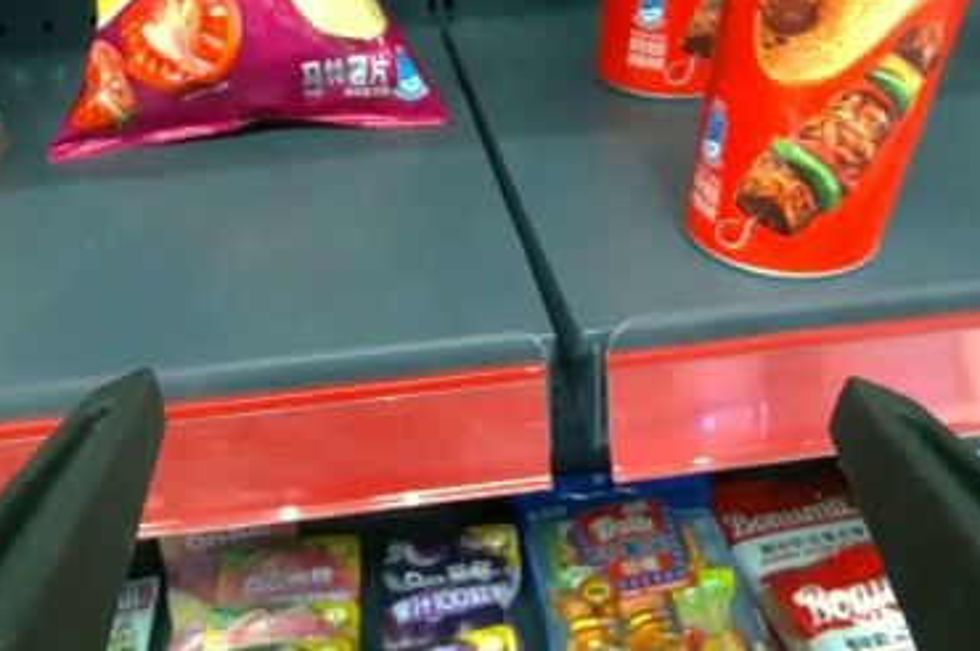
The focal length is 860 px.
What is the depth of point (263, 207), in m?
0.328
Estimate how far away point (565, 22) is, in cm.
45.1
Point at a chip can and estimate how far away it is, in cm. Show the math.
Pixel: (838, 35)
Edges: (710, 85), (924, 122)
Size in pixels = √((924 − 710)² + (122 − 85)²) = 217 px
Physical size ≈ 6.3 cm
Depth = focal length × physical size ÷ size in pixels = 860 × 6.3 ÷ 217 = 25.0 cm
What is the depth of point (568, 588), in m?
0.651
